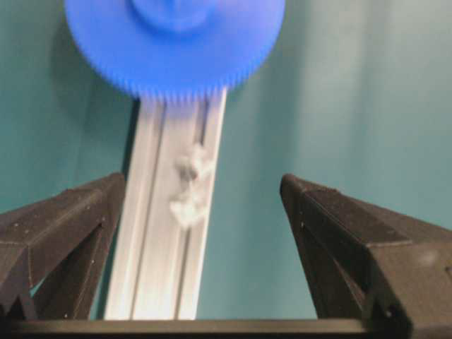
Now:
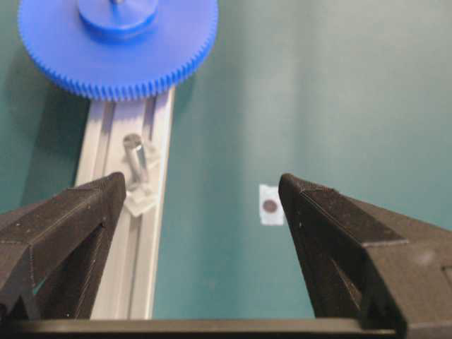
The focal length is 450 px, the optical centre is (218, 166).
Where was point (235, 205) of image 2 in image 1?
[282, 211]
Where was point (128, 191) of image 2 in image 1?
[179, 202]
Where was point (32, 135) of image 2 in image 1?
[81, 122]
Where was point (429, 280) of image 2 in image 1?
on the gripper
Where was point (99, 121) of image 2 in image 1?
[151, 121]
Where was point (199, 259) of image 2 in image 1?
[243, 264]
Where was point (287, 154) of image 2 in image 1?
[340, 159]
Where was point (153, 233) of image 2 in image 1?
[201, 244]
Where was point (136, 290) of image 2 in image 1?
[183, 297]
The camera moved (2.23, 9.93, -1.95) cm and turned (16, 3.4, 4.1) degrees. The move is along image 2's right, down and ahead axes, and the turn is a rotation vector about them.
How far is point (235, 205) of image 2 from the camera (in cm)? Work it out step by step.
In image 1: (282, 211)
Lens distortion: small
Corrected for the turn = (282, 211) rotated by (-16, -3.4, -4.1) degrees = (266, 340)
Disparity in y = 340 − 205 = 135 px
Pixels from centre = 340 − 166 = 174 px
Depth = (focal length × move down − pixels from centre × move ahead) ÷ disparity = (450 × 9.93 − 174 × (-1.95)) ÷ 135 = (4468.5 − (-339.3)) ÷ 135 = 4807.8 ÷ 135 = 35.6 cm
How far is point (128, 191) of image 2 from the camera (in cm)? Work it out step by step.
In image 1: (179, 202)
Lens distortion: small
Corrected for the turn = (179, 202) rotated by (-16, -3.4, -4.1) degrees = (156, 340)
Disparity in y = 340 − 191 = 149 px
Pixels from centre = 340 − 166 = 174 px
Depth = (focal length × move down − pixels from centre × move ahead) ÷ disparity = (450 × 9.93 − 174 × (-1.95)) ÷ 149 = (4468.5 − (-339.3)) ÷ 149 = 4807.8 ÷ 149 = 32.3 cm
